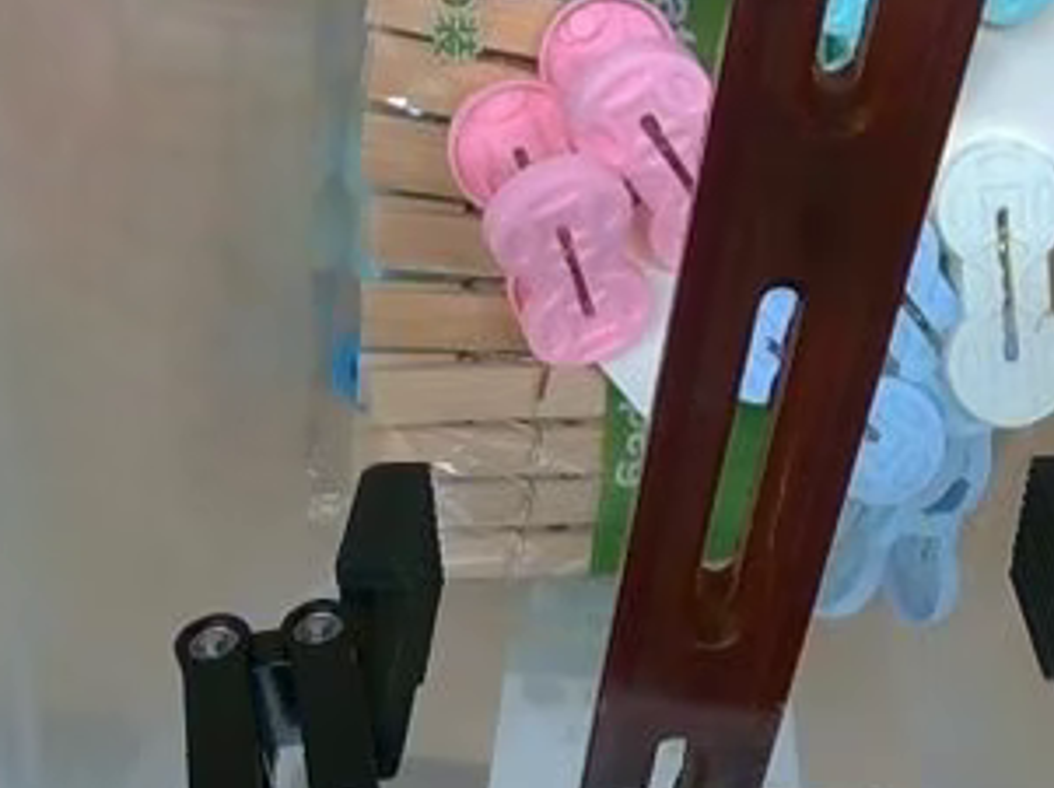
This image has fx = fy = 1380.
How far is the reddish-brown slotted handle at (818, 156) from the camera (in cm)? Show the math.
Actual size ~ 1.7 cm
Edge pixels: (709, 128), (929, 185)
Size in pixels = sqrt((929 - 709)**2 + (185 - 128)**2) = 227 px
Distance from the camera = focal length * actual size / size in pixels = 1380 * 1.7 / 227 = 10.3 cm
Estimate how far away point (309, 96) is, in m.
0.265
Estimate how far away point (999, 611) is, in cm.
31.9
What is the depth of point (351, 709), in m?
0.144
